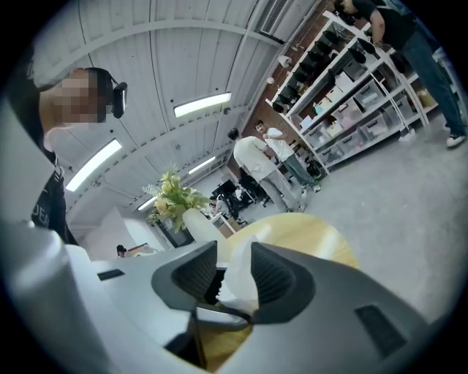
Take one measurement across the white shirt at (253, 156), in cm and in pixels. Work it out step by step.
Actual size ≈ 71.3 cm
Edge pixels: (242, 139), (266, 176)
Size in the image = √((266 - 242)² + (176 - 139)²) = 44 px
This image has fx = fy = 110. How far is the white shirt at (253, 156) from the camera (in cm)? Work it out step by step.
Depth = focal length · actual size / size in the image = 110 · 71.3 / 44 = 178.2 cm
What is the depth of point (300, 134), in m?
1.865
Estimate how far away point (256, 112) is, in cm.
302.3
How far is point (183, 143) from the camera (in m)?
2.869
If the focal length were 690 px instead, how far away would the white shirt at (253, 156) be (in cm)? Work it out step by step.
Depth = focal length · actual size / size in the image = 690 · 71.3 / 44 = 1118.1 cm
